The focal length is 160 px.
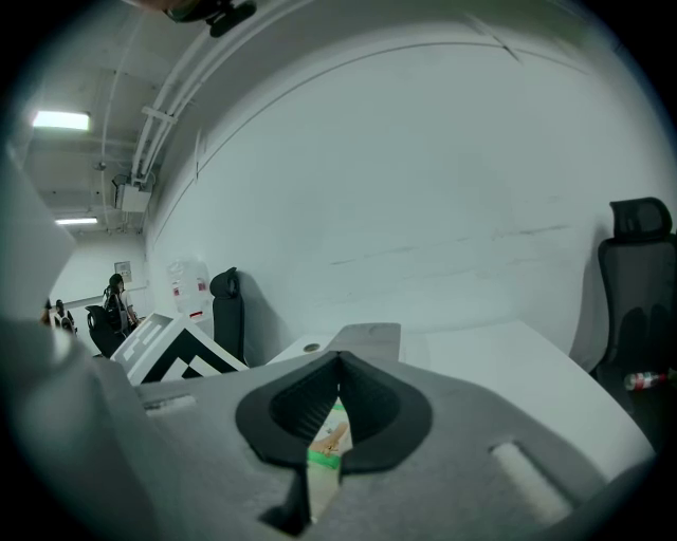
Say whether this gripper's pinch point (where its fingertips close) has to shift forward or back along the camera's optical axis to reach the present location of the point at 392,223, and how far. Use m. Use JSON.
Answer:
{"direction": "forward", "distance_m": 0.430}

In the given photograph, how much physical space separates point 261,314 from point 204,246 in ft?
2.58

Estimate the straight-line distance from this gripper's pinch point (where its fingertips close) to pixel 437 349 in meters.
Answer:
0.47

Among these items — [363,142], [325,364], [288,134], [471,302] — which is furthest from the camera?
[288,134]

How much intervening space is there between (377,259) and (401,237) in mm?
117

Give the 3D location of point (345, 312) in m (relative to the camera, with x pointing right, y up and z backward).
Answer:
(0.020, -0.170, -0.643)

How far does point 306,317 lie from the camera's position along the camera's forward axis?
2.362 ft

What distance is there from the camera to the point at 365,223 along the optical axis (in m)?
0.57

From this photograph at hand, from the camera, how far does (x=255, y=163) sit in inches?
29.31

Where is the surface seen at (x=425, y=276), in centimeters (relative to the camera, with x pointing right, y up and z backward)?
(29.6, -1.8, -51.6)

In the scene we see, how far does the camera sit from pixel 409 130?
1.507 feet

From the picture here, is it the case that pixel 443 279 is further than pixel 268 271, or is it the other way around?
pixel 268 271

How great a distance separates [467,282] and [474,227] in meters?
0.19

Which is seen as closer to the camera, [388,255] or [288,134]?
[388,255]

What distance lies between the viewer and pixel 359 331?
0.48m

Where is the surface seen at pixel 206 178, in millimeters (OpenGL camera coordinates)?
(-1093, 762, -967)

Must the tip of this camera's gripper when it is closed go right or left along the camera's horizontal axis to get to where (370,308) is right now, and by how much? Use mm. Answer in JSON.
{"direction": "right", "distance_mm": 124}

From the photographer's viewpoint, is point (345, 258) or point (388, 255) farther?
point (345, 258)

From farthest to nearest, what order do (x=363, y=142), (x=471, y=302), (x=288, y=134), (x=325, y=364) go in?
(x=288, y=134) → (x=363, y=142) → (x=471, y=302) → (x=325, y=364)

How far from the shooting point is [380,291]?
0.58 metres

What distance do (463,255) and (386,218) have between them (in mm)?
297

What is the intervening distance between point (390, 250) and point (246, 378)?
551 millimetres

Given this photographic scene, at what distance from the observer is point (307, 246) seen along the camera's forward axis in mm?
672

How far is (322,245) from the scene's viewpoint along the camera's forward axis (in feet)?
2.12

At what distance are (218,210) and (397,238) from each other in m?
1.15

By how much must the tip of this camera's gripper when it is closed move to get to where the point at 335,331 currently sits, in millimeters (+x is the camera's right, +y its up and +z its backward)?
(-13, -210, -564)

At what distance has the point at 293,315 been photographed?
0.75 m
